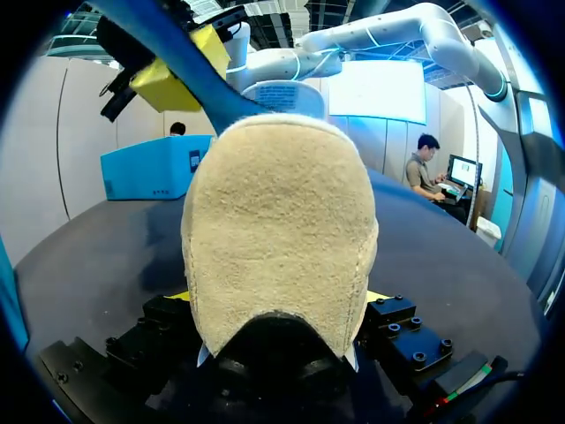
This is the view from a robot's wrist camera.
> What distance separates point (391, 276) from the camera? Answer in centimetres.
About 15.8 cm.
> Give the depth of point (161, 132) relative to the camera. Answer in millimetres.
Approximately 1946 mm.
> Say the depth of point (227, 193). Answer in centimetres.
5.2 cm.
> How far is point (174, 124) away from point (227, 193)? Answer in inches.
The distance is about 94.8 in.
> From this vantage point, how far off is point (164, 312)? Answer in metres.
About 0.056 m.
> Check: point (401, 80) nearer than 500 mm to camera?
nope
